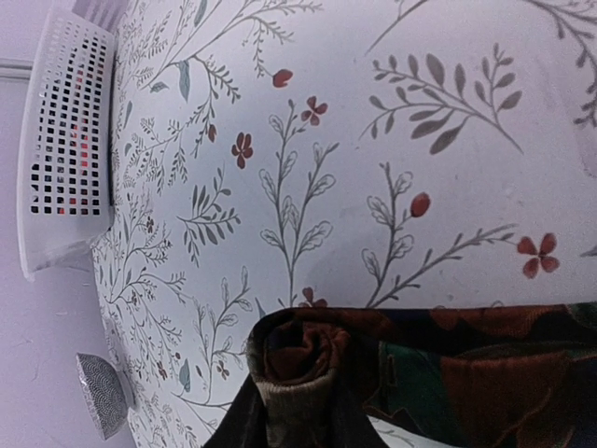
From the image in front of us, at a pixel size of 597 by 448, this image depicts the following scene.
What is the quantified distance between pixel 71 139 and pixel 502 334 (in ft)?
1.23

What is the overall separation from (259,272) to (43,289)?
1.538 feet

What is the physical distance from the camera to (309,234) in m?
0.12

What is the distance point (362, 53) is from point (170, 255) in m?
0.17

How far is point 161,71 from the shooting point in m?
0.22

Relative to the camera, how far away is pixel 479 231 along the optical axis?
7.9 cm

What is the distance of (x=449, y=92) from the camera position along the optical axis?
3.26 inches

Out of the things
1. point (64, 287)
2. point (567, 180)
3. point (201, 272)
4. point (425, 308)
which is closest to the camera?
point (567, 180)

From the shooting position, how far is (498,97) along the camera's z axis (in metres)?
0.07

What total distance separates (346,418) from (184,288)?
0.16 metres

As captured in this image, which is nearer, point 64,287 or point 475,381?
point 475,381

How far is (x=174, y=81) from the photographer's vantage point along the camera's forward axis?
0.670 feet

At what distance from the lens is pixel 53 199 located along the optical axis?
24.6 cm

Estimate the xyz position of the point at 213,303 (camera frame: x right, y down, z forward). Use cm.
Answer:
(-4.7, 4.8, 17.2)

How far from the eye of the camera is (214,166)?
167mm

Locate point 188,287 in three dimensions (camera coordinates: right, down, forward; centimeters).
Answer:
(-6.8, 4.3, 19.1)

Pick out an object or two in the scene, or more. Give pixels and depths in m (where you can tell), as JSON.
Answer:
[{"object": "small coil", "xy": [298, 350]}, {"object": "basket", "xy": [65, 140], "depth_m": 0.266}]

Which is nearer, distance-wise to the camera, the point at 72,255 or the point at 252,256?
the point at 252,256
